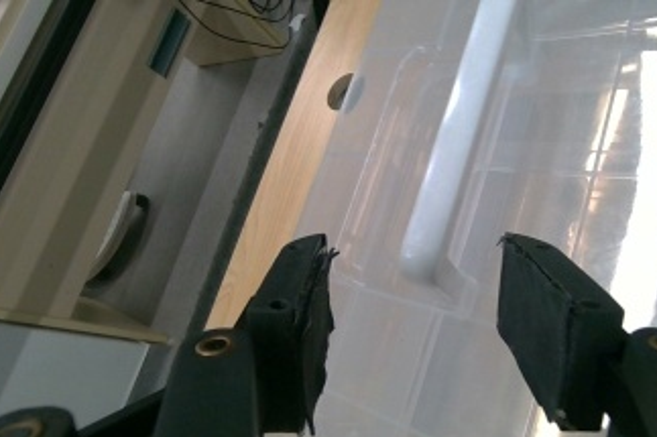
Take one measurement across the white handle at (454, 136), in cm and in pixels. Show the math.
True size ≈ 1.3 cm
Endpoints: (438, 132), (475, 143)
Size in pixels = sqrt((475 - 438)^2 + (143 - 132)^2) = 39 px
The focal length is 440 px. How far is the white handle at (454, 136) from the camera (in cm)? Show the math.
Distance from the camera = focal length * true size / size in pixels = 440 * 1.3 / 39 = 14.7 cm
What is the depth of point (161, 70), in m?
1.378
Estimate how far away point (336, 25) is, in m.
0.566
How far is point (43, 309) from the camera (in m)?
1.204
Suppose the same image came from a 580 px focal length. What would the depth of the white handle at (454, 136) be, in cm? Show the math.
Distance from the camera = focal length * true size / size in pixels = 580 * 1.3 / 39 = 19.3 cm
